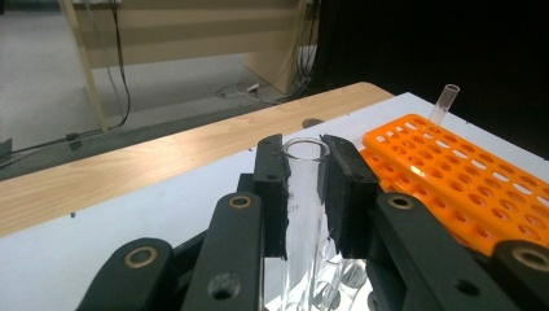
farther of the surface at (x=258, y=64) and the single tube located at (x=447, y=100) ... the surface at (x=258, y=64)
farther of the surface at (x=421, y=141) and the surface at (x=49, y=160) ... the surface at (x=49, y=160)
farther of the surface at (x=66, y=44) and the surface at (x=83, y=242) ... the surface at (x=66, y=44)
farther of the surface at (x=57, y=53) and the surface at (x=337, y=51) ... the surface at (x=57, y=53)
